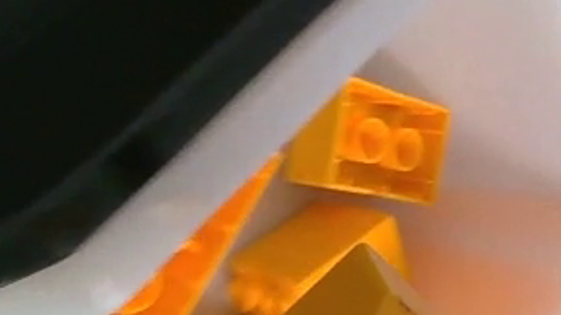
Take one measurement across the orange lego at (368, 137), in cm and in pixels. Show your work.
True size ~ 3.1 cm
Edge pixels: (359, 194), (377, 86)
Size in the image = sqrt((377 - 359)**2 + (194 - 86)**2) = 109 px
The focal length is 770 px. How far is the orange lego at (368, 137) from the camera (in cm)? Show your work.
Depth = focal length * true size / size in the image = 770 * 3.1 / 109 = 21.9 cm
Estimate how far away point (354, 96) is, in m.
0.22
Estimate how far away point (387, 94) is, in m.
0.22
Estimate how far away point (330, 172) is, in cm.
21.1
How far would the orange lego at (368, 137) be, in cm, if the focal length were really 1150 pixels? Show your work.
Depth = focal length * true size / size in the image = 1150 * 3.1 / 109 = 32.7 cm
